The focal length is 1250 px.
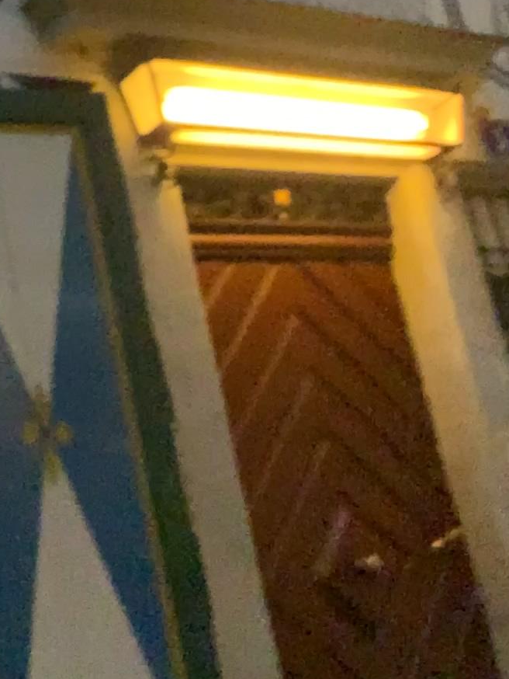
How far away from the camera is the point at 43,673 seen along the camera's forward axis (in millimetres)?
2983

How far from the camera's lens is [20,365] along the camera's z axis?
10.3 feet

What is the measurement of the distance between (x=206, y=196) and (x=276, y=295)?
41 centimetres

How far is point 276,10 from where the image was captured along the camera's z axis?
161 inches

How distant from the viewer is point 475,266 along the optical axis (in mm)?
4546

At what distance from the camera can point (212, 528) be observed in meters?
3.46

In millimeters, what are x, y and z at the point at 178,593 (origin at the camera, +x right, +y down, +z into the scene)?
(-198, 642, 3277)

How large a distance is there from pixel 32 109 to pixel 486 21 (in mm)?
2295

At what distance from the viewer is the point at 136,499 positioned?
3257 millimetres

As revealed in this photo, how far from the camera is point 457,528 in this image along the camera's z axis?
14.4 ft

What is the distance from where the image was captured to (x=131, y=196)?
3558 millimetres

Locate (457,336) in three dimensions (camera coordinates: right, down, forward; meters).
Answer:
(0.70, -0.02, 4.46)

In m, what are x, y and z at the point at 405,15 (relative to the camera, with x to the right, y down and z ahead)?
(0.56, -1.19, 4.59)

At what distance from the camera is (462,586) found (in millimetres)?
4339
